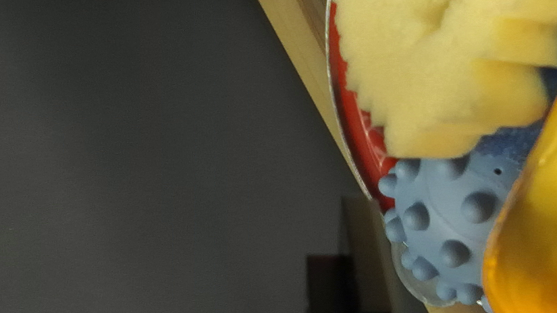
Query: Which is closer to the camera if you compare the point at <45, 113> and the point at <322, 305>?
Result: point at <322, 305>
Query: Which is closer to the camera if you compare the point at <331, 264> and the point at <242, 219>?
Result: point at <331, 264>
Query: Which is closer to the camera if you compare the point at <388, 120> and the point at <134, 264>?
Result: point at <388, 120>
Query: camera to the point at <161, 189> distance pls
(Unit: cm)
Result: 48
